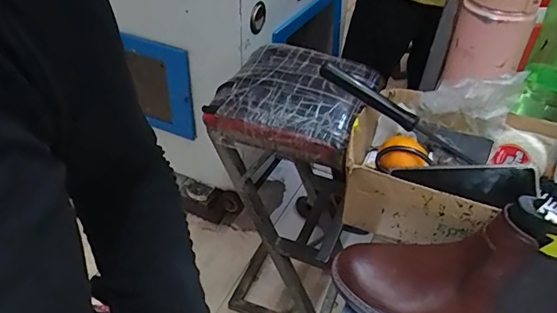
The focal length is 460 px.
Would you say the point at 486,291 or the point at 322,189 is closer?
the point at 486,291

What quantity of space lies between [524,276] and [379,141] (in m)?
0.296

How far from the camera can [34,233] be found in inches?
7.38

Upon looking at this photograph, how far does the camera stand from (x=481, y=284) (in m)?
0.433

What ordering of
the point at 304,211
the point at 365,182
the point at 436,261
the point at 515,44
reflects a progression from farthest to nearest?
the point at 304,211 → the point at 515,44 → the point at 365,182 → the point at 436,261

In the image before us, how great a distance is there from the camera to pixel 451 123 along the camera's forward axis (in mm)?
631

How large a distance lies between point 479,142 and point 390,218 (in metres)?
0.169

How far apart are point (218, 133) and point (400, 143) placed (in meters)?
0.409

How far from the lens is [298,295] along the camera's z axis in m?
1.158

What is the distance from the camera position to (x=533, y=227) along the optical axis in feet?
1.302

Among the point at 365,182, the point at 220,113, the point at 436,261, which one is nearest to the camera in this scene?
the point at 436,261

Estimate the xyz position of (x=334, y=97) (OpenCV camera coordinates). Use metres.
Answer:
(0.105, -0.110, 0.857)

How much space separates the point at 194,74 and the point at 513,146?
897 millimetres

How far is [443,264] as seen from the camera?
0.455 m

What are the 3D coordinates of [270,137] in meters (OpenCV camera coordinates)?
(-0.015, -0.035, 0.853)

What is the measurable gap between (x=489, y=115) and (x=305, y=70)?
42.8cm

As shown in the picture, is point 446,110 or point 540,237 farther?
point 446,110

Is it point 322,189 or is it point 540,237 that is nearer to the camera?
point 540,237

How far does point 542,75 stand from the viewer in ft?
2.171

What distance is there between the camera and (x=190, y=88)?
1.329 metres

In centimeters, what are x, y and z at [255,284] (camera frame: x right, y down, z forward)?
(-7.1, 38.9, 138.8)

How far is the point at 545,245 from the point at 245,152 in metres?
0.595

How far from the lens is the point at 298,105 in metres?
0.858
